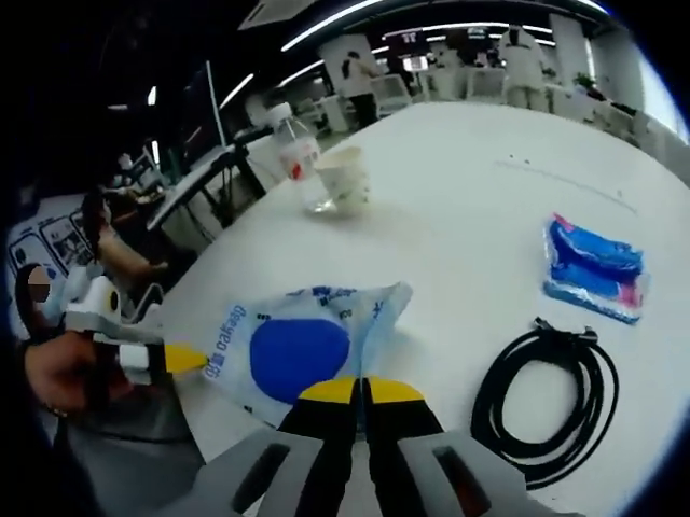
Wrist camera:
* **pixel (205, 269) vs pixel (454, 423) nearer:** Pixel (454, 423).
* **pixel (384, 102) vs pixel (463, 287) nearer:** Pixel (463, 287).
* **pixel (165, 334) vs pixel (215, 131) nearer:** Pixel (165, 334).
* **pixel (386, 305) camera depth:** 14.2 cm.
